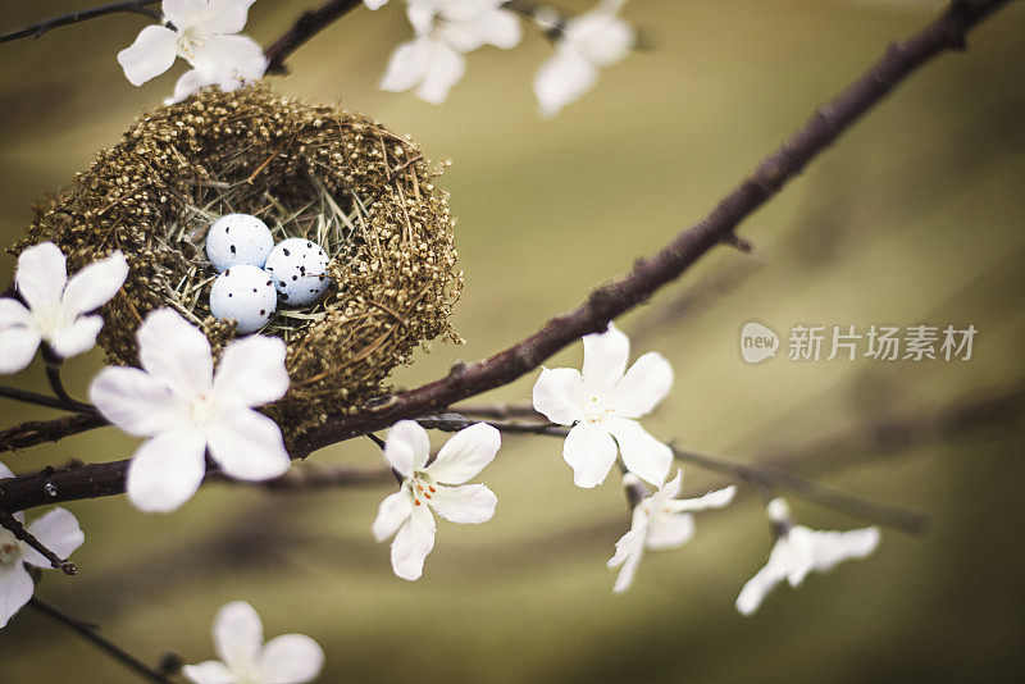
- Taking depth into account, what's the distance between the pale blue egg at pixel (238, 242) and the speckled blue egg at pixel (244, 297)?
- about 1.8 centimeters
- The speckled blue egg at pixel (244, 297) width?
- about 1.3 centimeters
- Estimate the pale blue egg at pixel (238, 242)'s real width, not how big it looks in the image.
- about 1.3 centimeters
